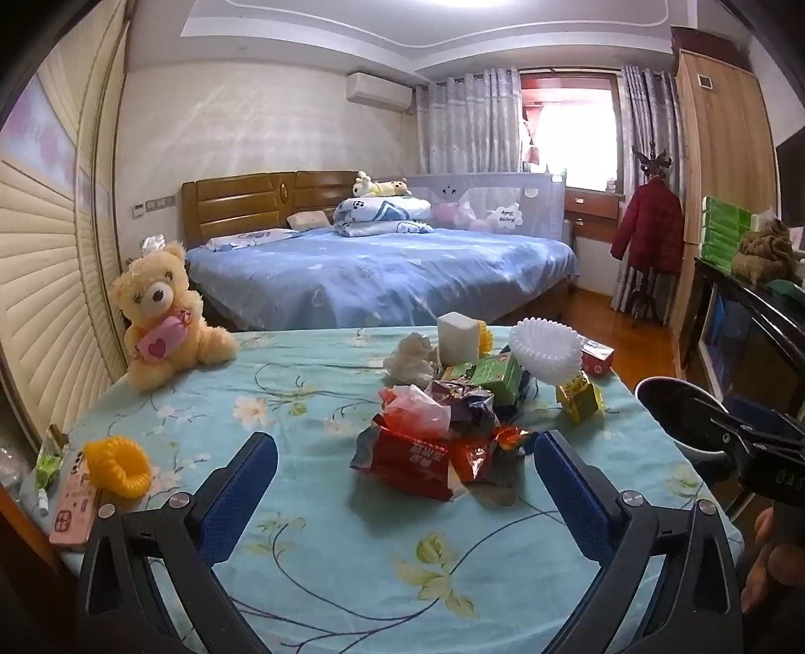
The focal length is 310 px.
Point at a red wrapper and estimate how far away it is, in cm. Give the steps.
Pixel: (408, 461)
Edge pixels: (356, 441), (448, 475)
Apparent span = sqrt((448 - 356)**2 + (475 - 441)**2) = 98 px
Physical span ~ 7.9 cm
Depth = focal length * physical span / apparent span = 310 * 7.9 / 98 = 25.0 cm
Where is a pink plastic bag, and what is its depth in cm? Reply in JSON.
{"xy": [420, 410], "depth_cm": 24.0}
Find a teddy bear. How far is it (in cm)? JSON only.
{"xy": [161, 317], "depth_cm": 36.0}
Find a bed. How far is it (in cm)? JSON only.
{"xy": [378, 272], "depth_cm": 67.7}
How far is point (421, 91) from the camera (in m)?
2.47
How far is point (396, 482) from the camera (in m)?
0.24
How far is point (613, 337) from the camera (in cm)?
166.7
